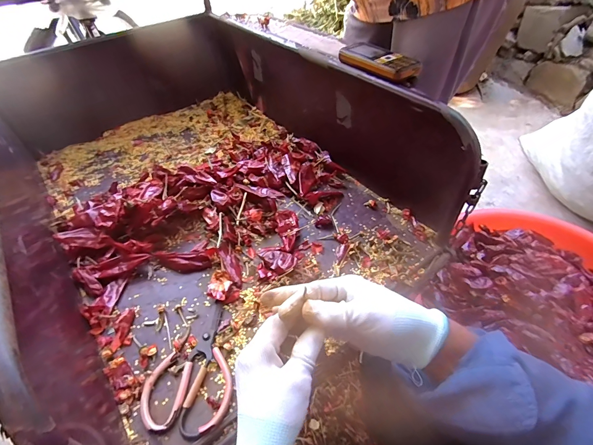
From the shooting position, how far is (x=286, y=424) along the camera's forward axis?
0.249m

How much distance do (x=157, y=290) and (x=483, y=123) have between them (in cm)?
176.5

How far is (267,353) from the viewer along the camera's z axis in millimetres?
279

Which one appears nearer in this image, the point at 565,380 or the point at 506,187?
the point at 565,380

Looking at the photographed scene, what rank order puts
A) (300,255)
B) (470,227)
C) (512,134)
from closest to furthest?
(300,255)
(470,227)
(512,134)

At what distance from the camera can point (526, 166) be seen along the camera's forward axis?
1.276 meters

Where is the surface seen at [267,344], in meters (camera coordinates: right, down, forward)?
(-0.027, 0.111, 0.283)

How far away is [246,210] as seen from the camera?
0.596 m

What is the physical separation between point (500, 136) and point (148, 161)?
5.166 ft

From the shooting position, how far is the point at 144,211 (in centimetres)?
52.6

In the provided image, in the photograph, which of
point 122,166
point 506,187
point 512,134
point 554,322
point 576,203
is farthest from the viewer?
point 512,134

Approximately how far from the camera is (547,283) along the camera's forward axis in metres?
0.647

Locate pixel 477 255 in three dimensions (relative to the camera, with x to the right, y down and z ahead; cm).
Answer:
(46.0, 8.5, 79.1)

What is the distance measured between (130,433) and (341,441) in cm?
42.2

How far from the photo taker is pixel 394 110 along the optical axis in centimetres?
49.1

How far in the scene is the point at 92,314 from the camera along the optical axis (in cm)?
45.7

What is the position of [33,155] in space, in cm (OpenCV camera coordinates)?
(-61.4, -15.8, 72.7)

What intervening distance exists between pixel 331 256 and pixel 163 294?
284 mm

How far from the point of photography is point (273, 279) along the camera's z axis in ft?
1.639

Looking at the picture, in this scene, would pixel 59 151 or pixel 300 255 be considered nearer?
pixel 300 255

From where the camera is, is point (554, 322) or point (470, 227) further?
point (470, 227)

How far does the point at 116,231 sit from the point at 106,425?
0.981ft

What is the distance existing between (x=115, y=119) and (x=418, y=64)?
0.787m
